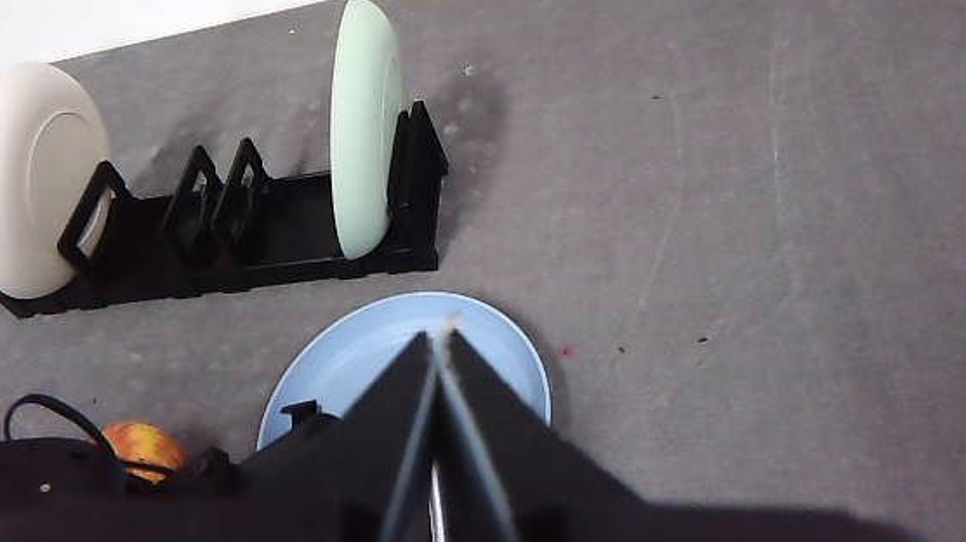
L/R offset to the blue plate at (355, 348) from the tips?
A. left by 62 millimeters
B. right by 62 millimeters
A
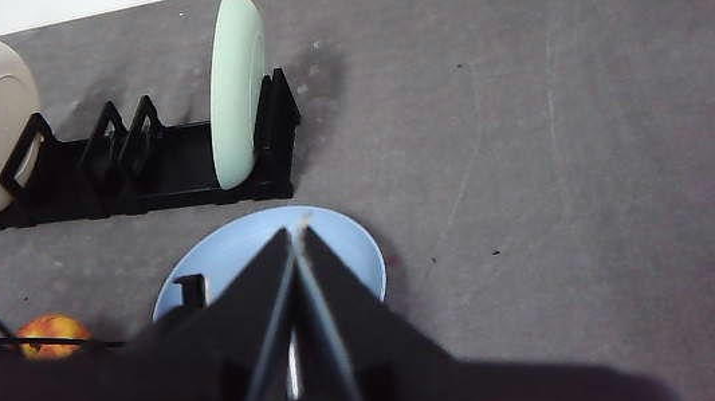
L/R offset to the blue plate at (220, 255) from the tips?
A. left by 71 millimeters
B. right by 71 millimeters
A
